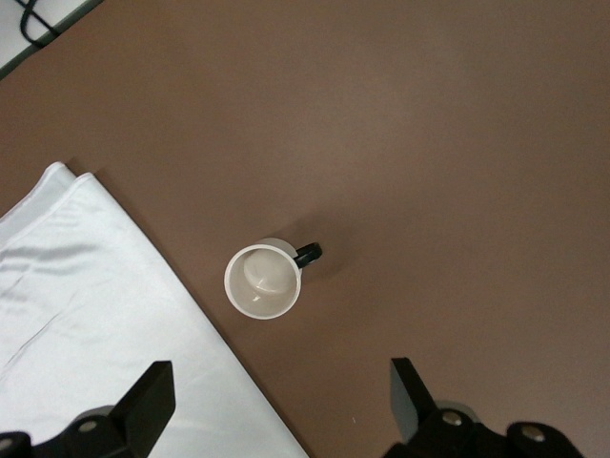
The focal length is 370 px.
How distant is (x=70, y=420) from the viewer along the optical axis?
59.0cm

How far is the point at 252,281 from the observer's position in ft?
1.789

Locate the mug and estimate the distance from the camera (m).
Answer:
(262, 280), 0.545 m

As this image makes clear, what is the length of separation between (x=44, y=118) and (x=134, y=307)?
30.6 centimetres

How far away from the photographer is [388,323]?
546 millimetres

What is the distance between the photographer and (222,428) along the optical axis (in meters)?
0.578

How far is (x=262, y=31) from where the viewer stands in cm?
50.0

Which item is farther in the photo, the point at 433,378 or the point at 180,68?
the point at 433,378

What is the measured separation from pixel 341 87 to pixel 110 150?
1.130 ft

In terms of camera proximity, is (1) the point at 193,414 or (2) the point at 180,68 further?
(1) the point at 193,414

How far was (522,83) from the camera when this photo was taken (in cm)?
49.1

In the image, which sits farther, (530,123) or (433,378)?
(433,378)

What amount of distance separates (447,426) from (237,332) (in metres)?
0.494

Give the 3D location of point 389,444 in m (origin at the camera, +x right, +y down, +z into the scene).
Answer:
(0.128, 0.334, 0.572)

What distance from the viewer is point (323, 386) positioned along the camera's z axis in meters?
0.566

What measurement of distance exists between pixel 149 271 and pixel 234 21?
377 mm

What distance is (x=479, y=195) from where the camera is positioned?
1.685 feet

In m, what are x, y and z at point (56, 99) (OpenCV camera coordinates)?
(-0.361, -0.189, 0.527)
